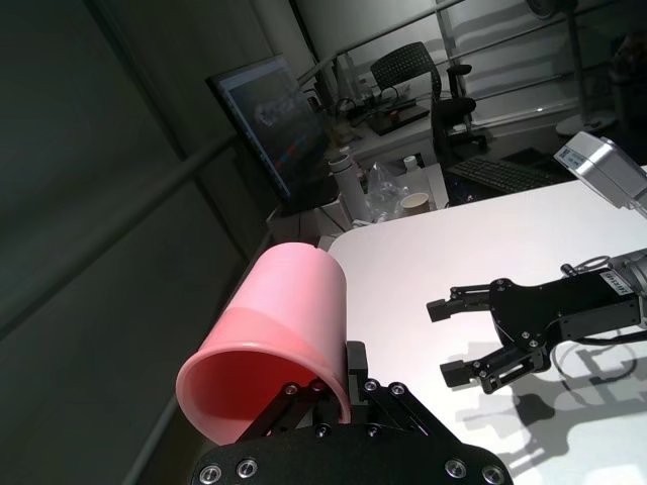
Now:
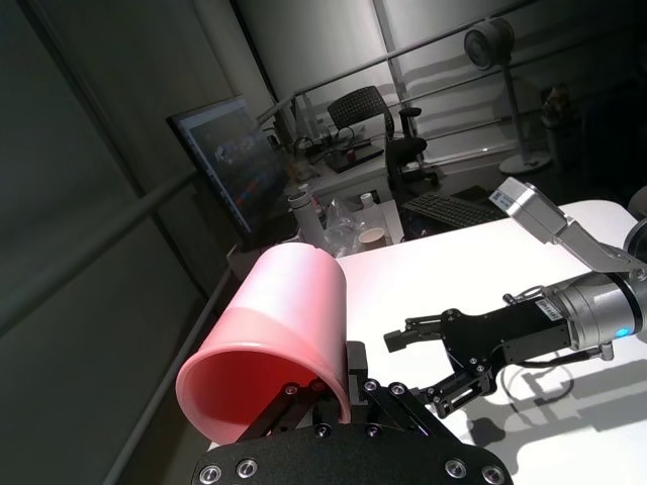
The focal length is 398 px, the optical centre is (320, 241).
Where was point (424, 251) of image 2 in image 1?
[470, 216]
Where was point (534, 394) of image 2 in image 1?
[589, 372]
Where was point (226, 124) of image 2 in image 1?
[266, 85]
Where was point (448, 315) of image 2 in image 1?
[498, 285]
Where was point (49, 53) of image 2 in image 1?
[91, 15]
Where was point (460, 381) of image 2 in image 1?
[510, 356]
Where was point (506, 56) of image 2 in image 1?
[572, 2]
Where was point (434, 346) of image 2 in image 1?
[482, 316]
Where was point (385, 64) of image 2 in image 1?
[434, 17]
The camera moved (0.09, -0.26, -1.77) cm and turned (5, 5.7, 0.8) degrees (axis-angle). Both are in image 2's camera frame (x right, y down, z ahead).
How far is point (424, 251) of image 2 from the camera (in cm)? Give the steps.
Match in image 1: (470, 216)
Lens distortion: small
With the camera's turn undone = (470, 216) rotated by (-5, -5.7, -0.8) degrees = (426, 249)
Disparity in x = 426 - 424 = 2 px, too small to triangulate
Depth by eye ≈ 74.6 cm
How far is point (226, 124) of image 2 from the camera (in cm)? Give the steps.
Match in image 1: (266, 85)
Lens distortion: small
With the camera's turn undone = (266, 85) rotated by (-5, -5.7, -0.8) degrees = (225, 122)
Disparity in y = 122 - 124 = -2 px, too small to triangulate
Depth by eye ≈ 122.9 cm
